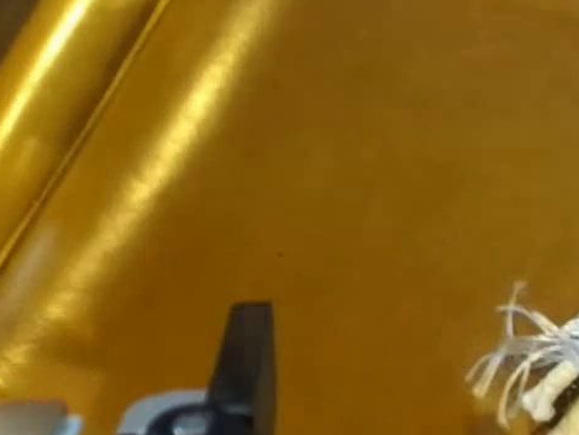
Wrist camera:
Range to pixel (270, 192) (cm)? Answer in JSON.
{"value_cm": 30.0}
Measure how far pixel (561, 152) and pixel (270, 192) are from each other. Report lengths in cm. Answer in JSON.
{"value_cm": 9.5}
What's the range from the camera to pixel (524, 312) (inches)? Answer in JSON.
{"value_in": 10.9}
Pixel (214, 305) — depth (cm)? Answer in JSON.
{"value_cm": 29.7}
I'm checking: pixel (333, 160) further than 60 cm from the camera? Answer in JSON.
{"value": false}
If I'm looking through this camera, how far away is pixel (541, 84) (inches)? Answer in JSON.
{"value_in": 11.3}
